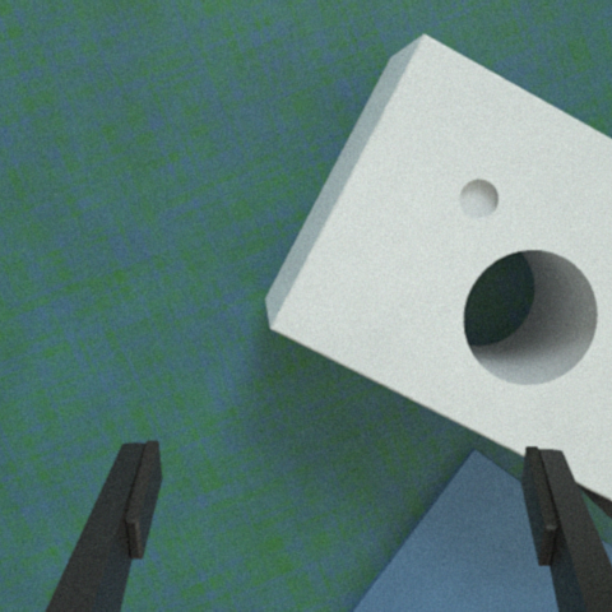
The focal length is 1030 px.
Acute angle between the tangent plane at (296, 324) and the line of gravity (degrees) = 90
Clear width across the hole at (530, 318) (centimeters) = 3
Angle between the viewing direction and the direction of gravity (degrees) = 9
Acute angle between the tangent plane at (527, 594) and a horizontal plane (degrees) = 0
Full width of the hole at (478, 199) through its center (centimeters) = 1
